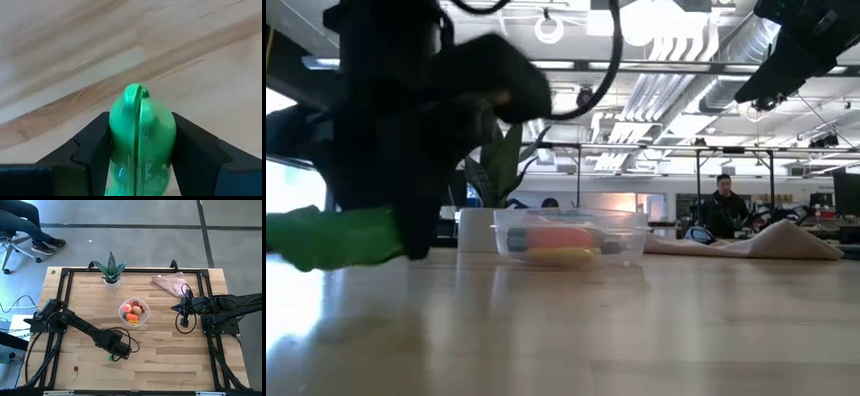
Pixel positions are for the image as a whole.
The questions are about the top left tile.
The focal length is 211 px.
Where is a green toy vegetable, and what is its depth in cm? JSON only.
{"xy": [142, 127], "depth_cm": 7.9}
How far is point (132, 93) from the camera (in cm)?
8.3
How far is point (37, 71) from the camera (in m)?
0.112
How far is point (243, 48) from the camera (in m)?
0.116
